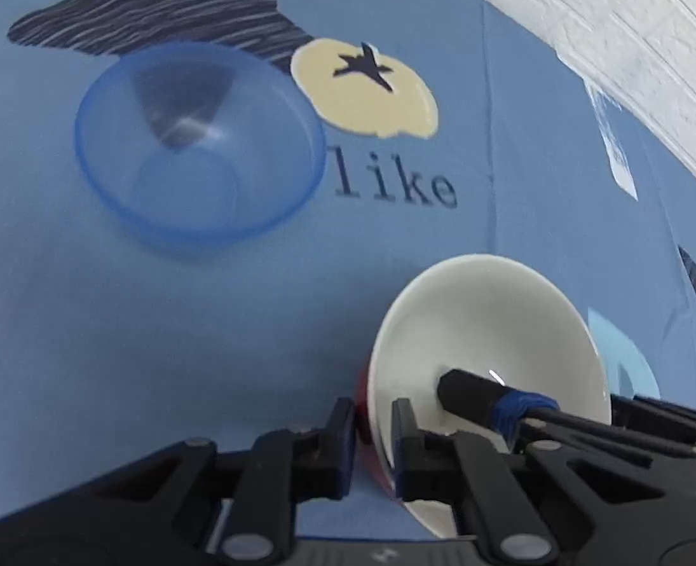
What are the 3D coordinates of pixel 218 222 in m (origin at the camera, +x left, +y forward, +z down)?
(0.059, 0.209, -0.027)

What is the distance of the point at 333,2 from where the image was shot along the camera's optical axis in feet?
1.08

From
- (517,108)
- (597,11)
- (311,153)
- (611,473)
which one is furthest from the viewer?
(597,11)

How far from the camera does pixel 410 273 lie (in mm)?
244

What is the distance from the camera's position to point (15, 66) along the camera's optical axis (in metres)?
0.19

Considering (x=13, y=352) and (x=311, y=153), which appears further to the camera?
(x=311, y=153)

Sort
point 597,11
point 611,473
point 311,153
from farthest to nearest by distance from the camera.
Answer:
point 597,11 > point 311,153 > point 611,473

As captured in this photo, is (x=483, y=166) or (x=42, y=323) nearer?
(x=42, y=323)

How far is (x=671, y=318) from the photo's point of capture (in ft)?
1.17

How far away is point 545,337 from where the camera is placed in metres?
0.19

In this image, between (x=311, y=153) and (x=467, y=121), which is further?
(x=467, y=121)

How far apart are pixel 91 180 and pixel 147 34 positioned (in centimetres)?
15.0

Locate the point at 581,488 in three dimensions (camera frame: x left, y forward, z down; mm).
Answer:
(-40, 70, 36)

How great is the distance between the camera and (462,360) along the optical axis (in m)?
0.20

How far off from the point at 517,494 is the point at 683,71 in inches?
25.54

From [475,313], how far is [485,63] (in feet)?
0.98

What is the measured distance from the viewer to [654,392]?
301 millimetres

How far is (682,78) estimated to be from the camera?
1.545 feet

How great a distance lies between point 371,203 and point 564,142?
247 millimetres

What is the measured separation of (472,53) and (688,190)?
15.52 inches

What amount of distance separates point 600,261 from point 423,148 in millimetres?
169

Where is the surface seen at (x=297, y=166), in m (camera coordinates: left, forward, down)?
(0.022, 0.199, -0.050)

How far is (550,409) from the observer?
0.15m
